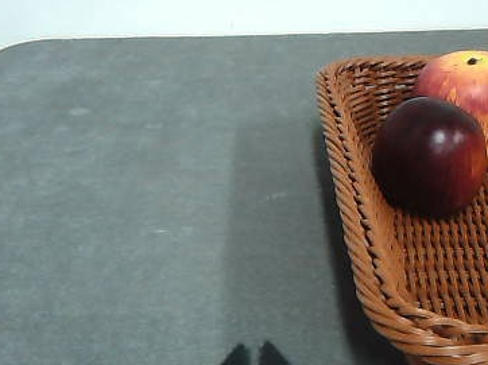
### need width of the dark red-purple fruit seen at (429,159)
Close to 6.1 centimeters.

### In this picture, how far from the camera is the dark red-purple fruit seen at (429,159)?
It's roughly 32.4 centimeters from the lens.

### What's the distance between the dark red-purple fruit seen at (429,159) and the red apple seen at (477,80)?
That's roughly 7.3 centimeters.

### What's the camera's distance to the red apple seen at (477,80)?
That's 36.1 centimeters.

